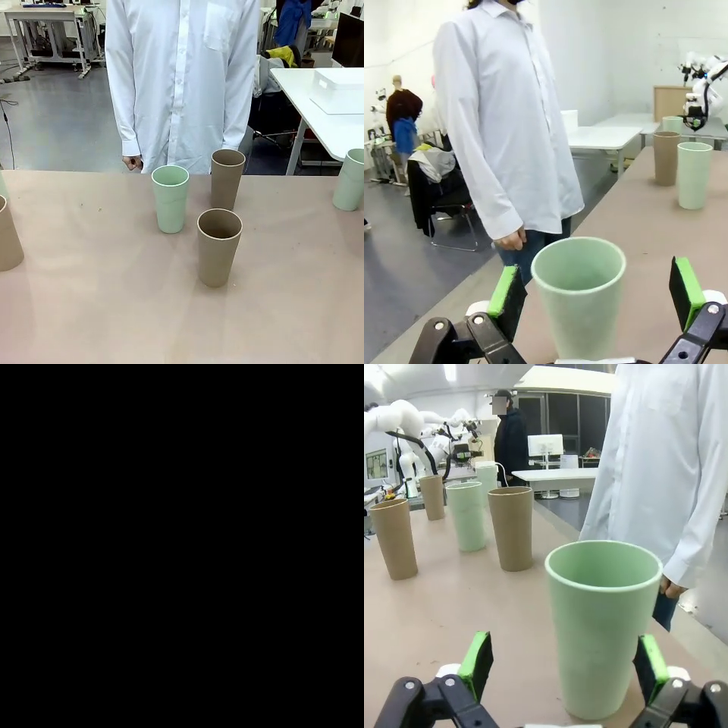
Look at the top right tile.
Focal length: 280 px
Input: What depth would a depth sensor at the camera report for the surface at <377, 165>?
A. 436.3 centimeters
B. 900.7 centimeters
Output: A
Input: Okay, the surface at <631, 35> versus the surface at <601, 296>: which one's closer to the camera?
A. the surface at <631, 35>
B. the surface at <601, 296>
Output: B
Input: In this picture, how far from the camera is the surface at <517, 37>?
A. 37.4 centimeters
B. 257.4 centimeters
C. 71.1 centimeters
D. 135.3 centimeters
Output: C
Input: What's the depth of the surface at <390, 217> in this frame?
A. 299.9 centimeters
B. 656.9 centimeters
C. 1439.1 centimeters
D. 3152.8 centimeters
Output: A
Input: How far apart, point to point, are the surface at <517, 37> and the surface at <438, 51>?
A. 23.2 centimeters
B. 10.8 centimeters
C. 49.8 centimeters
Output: A
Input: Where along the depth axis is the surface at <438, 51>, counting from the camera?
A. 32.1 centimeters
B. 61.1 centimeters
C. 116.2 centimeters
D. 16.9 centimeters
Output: B
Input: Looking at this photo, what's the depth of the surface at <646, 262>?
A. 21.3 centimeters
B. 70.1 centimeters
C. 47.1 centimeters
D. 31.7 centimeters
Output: C
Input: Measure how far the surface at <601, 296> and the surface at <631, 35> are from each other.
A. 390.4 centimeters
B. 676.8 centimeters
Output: A
